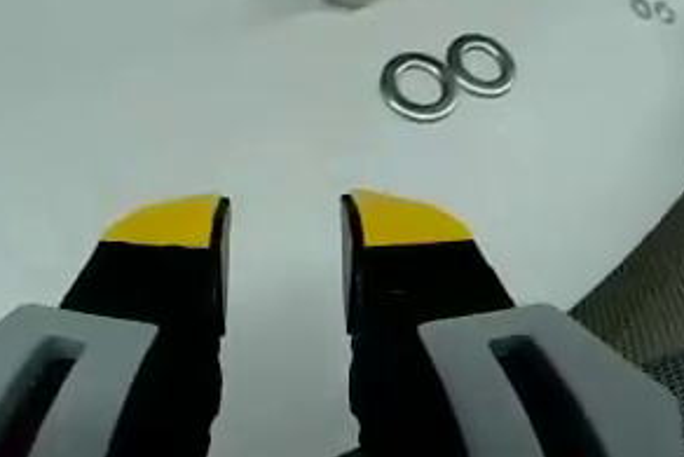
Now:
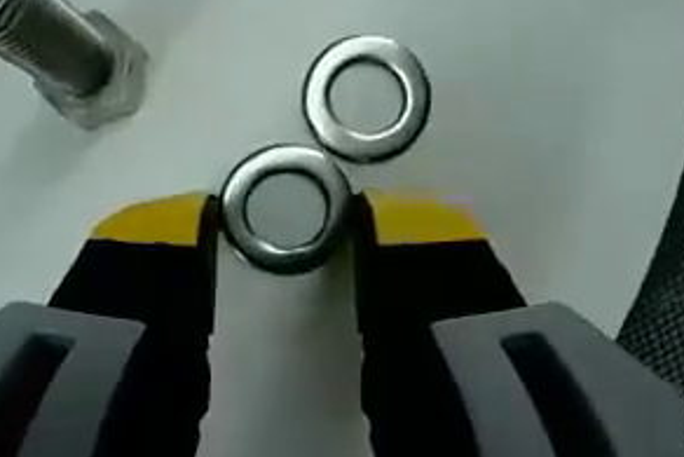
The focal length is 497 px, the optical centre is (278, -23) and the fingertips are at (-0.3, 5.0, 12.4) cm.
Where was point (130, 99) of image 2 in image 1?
[360, 1]
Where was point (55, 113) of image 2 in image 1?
out of view
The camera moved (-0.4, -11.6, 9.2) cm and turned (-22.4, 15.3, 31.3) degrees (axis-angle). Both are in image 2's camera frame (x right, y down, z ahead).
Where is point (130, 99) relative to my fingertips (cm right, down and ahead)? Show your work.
Same point in image 1: (360, 1)
Lens distortion: small
With the camera's turn undone = (360, 1) rotated by (22.4, -15.3, -31.3) degrees = (178, -204)
Parallax in y = -204 - 99 = -303 px
Pixels from centre = -204 - (-23) = -181 px
Depth = (focal length · move down - pixels from centre · move ahead) / parallax = (497 · (-11.6) - (-181) · 9.2) / (-303) = (-5765.2 - (-1665.2)) / (-303) = -4100 / (-303) = 13.5 cm
Right of the camera ≈ -4.3 cm
Down from the camera ≈ 3.5 cm
Offset = (right, down, depth) - fingertips = (-4.3, 3.5, 13.5) - (-0.3, 5.0, 12.4) = (-4.0, -1.5, 1.1) cm
Between the fingers? maybe
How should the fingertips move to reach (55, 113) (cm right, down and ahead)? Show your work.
Same point in image 1: out of view, so can't triangulate
Depth ≈ 13.5 cm
Right of the camera ≈ -6.8 cm
Down from the camera ≈ 4.1 cm
Offset = (right, down, depth) - fingertips = (-6.8, 4.1, 13.5) - (-0.3, 5.0, 12.4) = (-6.5, -0.9, 1.1) cm
Between the fingers? no
